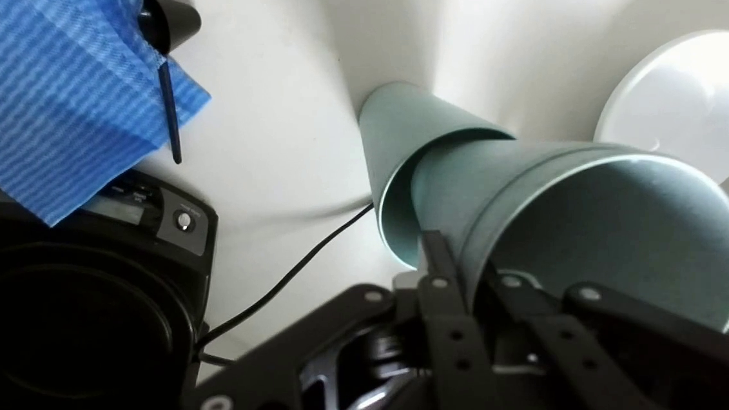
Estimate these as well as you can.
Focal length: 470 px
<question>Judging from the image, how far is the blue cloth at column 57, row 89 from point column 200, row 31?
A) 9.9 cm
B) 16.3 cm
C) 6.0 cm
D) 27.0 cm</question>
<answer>A)</answer>
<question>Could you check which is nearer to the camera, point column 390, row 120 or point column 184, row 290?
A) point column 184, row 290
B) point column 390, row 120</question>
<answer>B)</answer>
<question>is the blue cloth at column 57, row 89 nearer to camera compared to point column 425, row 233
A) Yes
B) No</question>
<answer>B)</answer>
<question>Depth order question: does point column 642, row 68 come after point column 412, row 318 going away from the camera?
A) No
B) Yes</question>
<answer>B)</answer>
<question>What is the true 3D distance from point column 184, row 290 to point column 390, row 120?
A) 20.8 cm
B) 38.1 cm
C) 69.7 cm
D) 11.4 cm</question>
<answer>A)</answer>
